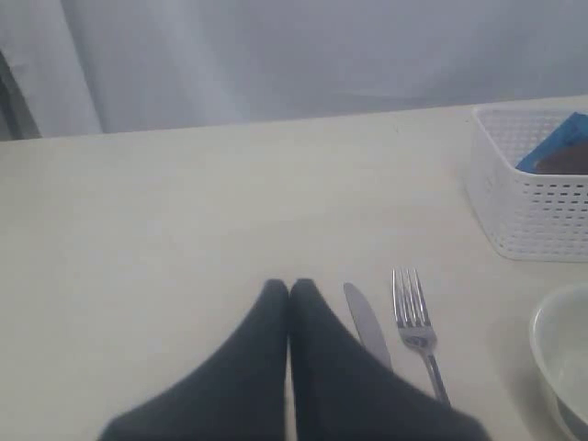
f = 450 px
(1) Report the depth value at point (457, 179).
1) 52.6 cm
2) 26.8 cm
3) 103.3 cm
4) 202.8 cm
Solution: 1)
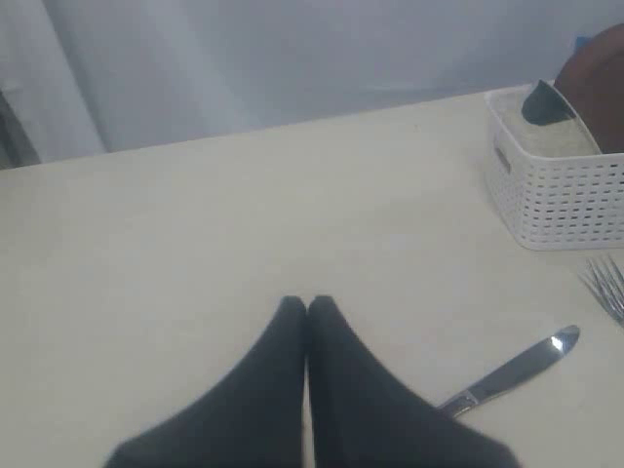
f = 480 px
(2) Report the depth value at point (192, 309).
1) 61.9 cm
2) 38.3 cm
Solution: 2)
